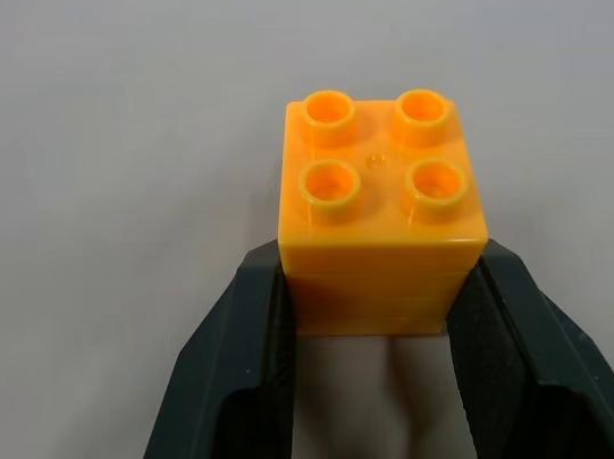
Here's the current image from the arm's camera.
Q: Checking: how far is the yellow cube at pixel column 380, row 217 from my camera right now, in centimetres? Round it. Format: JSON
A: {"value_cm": 7}
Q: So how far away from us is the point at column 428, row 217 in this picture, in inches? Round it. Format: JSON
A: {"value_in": 3}
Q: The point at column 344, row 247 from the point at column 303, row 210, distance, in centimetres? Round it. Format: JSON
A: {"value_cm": 1}
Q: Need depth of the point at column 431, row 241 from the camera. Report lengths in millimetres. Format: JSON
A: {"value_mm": 69}
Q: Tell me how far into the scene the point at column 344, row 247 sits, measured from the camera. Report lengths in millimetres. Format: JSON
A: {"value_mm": 70}
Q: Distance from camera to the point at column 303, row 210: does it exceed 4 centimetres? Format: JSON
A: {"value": true}
